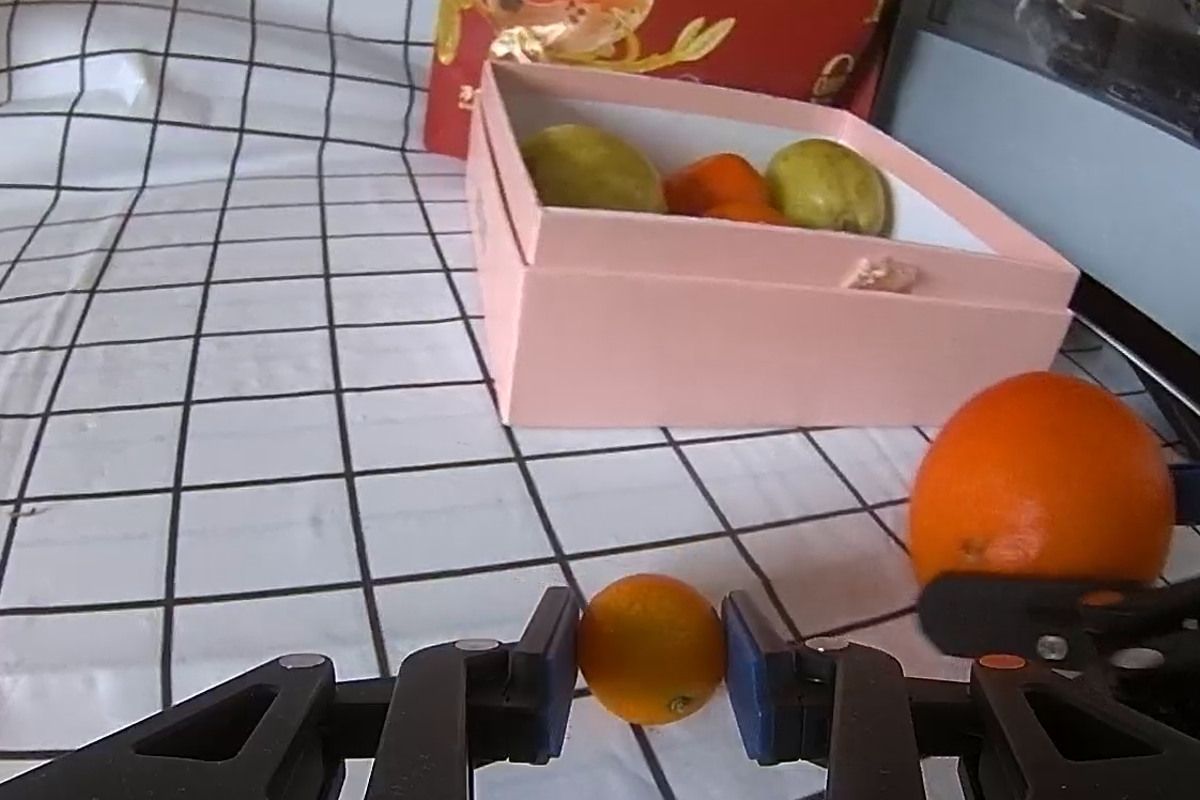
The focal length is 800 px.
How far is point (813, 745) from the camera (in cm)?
10.3
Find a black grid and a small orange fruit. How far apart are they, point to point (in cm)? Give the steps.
Black grid: pixel (138, 383), depth ≈ 21.5 cm
Small orange fruit: pixel (649, 644), depth ≈ 13.1 cm
Gap across the image ≈ 16.6 cm
Depth gap = 21.5 - 13.1 = 8.4 cm
Straight-line distance = √(gap across the image² + depth gap²) = √(16.6² + 8.4²) = 18.6 cm
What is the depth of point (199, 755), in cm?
7.1
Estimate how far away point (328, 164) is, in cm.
39.0
